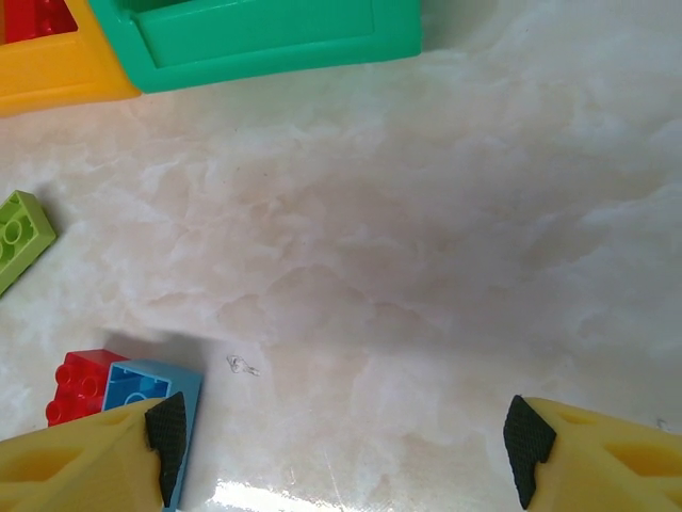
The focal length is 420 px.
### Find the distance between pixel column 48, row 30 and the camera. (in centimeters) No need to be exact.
It's about 20 centimeters away.

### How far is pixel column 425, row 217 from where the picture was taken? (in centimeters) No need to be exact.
16 centimeters or so.

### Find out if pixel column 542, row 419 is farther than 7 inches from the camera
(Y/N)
N.

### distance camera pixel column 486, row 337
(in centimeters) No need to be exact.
Approximately 15 centimeters.

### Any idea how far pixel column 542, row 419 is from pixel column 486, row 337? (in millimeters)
It's about 74 millimeters.

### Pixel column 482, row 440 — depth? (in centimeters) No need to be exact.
That's 15 centimeters.

